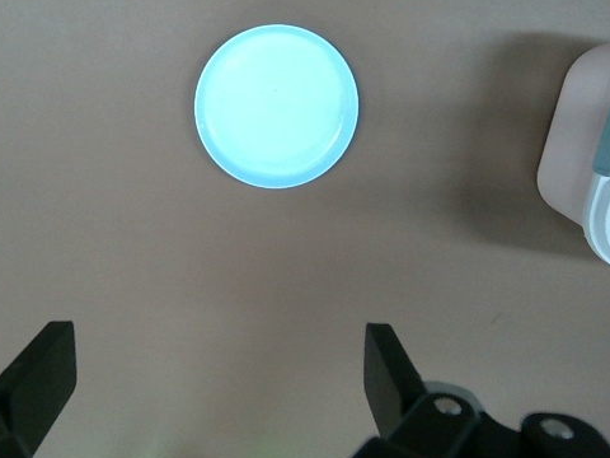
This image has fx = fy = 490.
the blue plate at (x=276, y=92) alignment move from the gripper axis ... right: 4 centimeters / up: 11 centimeters
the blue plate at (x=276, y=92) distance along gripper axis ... 41 centimeters
